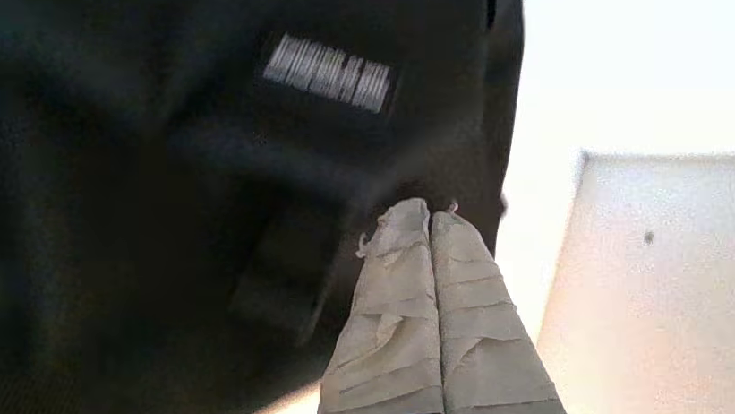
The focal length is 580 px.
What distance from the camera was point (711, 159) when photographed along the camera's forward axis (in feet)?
2.27

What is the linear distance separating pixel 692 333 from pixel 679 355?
0.089 ft

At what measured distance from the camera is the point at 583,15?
1.963 ft

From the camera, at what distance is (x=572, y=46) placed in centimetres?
63.8

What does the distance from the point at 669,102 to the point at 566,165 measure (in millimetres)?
138

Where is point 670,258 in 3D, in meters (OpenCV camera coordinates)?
(0.345, 0.059, 0.654)

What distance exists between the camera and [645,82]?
2.146 ft

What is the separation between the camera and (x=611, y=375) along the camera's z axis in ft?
2.02

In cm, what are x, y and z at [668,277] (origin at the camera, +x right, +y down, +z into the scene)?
(33.7, 7.9, 64.4)

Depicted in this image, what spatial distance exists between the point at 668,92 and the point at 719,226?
160 mm

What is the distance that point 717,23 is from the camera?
55.2 centimetres

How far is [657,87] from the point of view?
0.65m

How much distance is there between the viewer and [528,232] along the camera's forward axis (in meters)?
0.66

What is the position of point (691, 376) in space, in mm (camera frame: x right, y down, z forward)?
(328, 172, 573)

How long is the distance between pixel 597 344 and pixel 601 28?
0.34m

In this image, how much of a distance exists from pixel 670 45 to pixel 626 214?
210 millimetres

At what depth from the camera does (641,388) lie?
1.945 feet
